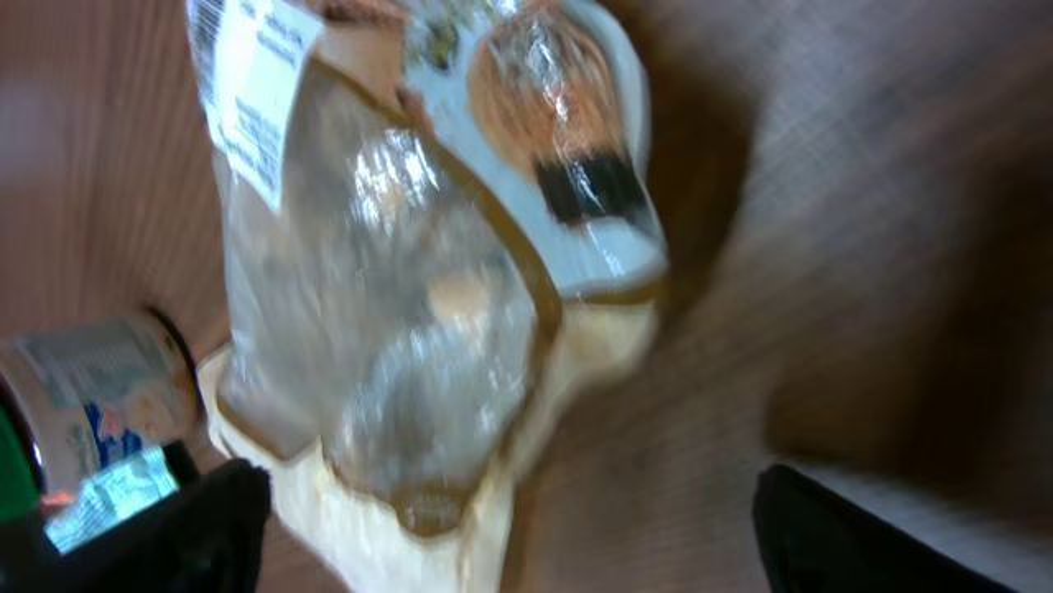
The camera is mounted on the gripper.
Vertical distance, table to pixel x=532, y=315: 2.8 centimeters.
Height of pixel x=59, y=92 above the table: 0.0 centimeters.
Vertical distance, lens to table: 10.1 centimeters.
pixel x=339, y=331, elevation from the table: 2.8 centimeters.
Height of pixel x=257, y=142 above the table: 3.4 centimeters.
